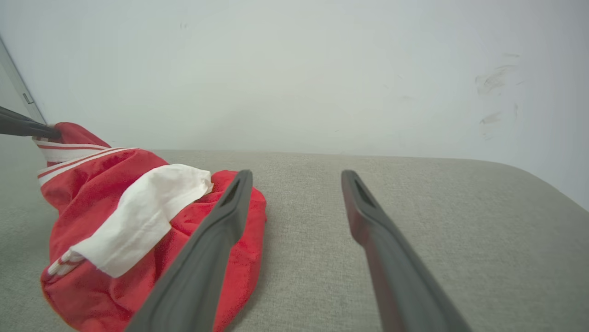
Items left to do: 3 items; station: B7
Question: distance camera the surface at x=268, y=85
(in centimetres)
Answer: about 58.7 cm

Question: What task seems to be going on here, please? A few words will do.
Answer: Handling or folding a garment

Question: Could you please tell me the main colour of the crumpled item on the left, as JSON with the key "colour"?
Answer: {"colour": "red"}

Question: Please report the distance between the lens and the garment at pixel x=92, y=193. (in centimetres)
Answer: about 20.0 cm

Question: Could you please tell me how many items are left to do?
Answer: 3 items

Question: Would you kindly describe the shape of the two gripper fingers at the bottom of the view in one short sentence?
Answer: They are long and taper towards their tips.

